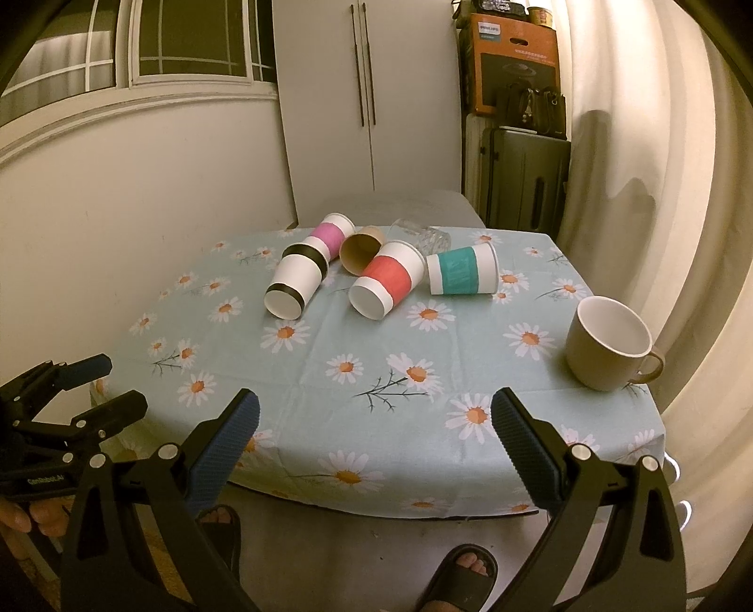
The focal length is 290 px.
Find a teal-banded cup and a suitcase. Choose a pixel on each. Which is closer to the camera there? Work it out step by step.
Teal-banded cup: at (471, 269), depth ≈ 35.0 cm
Suitcase: at (524, 166), depth ≈ 91.3 cm
Comparison: 35.0 < 91.3
Answer: teal-banded cup
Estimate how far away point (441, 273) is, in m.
0.361
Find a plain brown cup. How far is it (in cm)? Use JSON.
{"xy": [594, 356], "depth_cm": 21.3}
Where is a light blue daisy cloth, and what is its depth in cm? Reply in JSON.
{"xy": [377, 423], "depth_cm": 24.8}
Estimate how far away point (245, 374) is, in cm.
30.4
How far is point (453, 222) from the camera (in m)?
0.725
